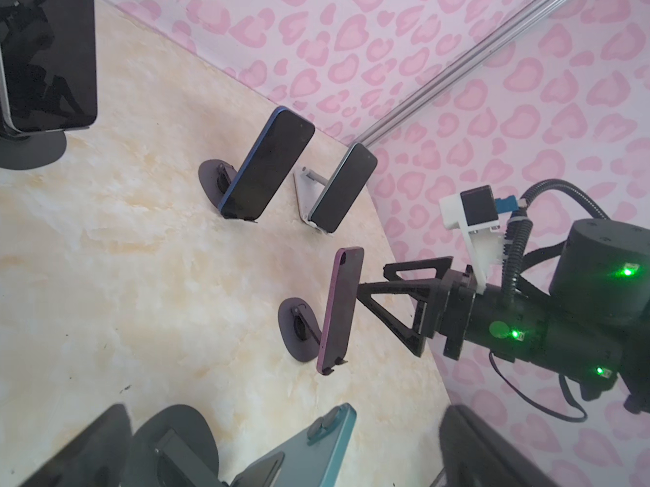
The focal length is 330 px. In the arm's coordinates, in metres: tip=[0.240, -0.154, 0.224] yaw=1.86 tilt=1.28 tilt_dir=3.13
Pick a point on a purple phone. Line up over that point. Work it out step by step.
Purple phone: pixel (340, 309)
Where the gripper would land: (46, 482)
Error right in the picture ≈ 0.228 m
Error up in the picture ≈ 0.166 m
Picture right, in the arm's axes = (cos(yaw), sin(yaw)) = (cos(1.86), sin(1.86)) = (-0.285, 0.958)
Picture up, in the arm's axes = (-sin(yaw), cos(yaw)) = (-0.958, -0.285)
Move = error right × picture right + error up × picture up = 0.228 × (-0.285, 0.958) + 0.166 × (-0.958, -0.285) = (-0.224, 0.171) m
New position = tip + move = (0.240, -0.154) + (-0.224, 0.171) = (0.016, 0.017) m
Distance to move = √((-0.224)² + 0.171²) = 0.282 m
Already lined up (within 0.02 m)? 0.282 ≥ 0.02, so no
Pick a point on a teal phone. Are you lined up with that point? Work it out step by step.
Teal phone: pixel (300, 466)
Where the gripper would land: (46, 482)
Error right in the picture ≈ 0.104 m
Error up in the picture ≈ 0.005 m
Picture right, in the arm's axes = (cos(yaw), sin(yaw)) = (cos(1.86), sin(1.86)) = (-0.285, 0.958)
Picture up, in the arm's axes = (-sin(yaw), cos(yaw)) = (-0.958, -0.285)
Move = error right × picture right + error up × picture up = 0.104 × (-0.285, 0.958) + 0.005 × (-0.958, -0.285) = (-0.034, 0.098) m
New position = tip + move = (0.240, -0.154) + (-0.034, 0.098) = (0.206, -0.056) m
Distance to move = √((-0.034)² + 0.098²) = 0.104 m
Lined up (within 0.02 m)? 0.104 ≥ 0.02, so no
